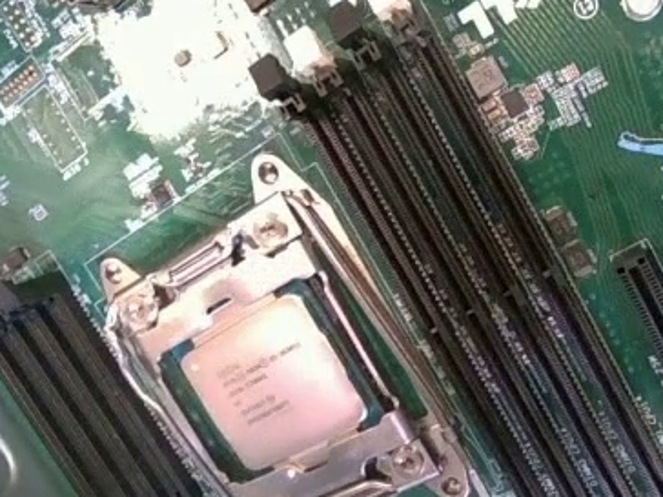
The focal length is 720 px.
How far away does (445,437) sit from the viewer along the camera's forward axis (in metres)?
0.177

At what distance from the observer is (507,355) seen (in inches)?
6.59

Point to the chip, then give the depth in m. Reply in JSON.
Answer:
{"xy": [266, 390], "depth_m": 0.187}

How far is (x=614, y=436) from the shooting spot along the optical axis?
0.542 feet

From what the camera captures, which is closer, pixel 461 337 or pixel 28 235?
pixel 461 337

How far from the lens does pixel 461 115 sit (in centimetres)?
16.1

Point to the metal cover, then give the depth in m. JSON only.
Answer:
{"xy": [381, 439], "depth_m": 0.179}

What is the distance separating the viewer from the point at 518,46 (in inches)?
6.23

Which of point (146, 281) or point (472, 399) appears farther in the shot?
point (146, 281)

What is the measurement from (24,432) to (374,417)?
0.118 meters

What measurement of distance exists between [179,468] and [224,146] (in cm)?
9.5

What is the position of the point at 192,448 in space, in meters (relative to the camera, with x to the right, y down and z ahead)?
(-0.040, 0.057, 0.205)

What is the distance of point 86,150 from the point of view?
200 millimetres

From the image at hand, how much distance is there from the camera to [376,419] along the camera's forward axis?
180 mm

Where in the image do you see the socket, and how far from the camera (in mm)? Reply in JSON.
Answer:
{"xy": [217, 432], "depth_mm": 200}

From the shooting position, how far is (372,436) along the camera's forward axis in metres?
0.180

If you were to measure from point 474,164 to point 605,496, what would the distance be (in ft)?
0.287

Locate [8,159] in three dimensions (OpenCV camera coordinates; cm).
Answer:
(-8.8, -2.4, 21.0)

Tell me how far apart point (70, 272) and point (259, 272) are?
2.49 inches
